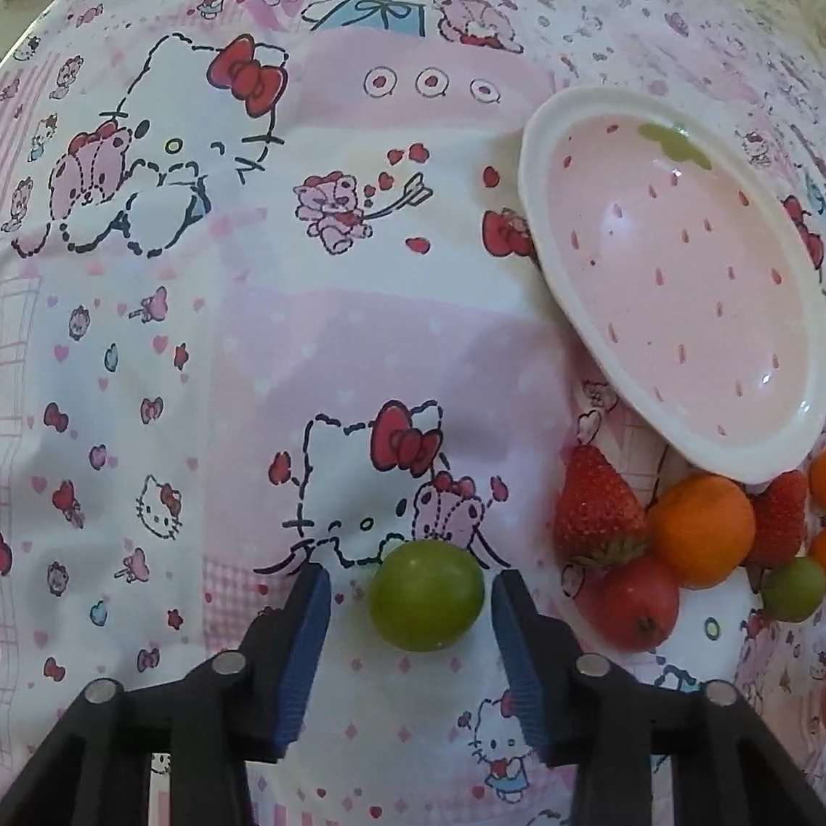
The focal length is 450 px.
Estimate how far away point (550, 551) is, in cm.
14.7
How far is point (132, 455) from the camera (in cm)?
11.8
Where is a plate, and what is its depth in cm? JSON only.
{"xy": [559, 290], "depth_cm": 12.9}
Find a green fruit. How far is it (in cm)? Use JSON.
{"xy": [427, 595], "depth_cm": 11.7}
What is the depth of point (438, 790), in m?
0.108
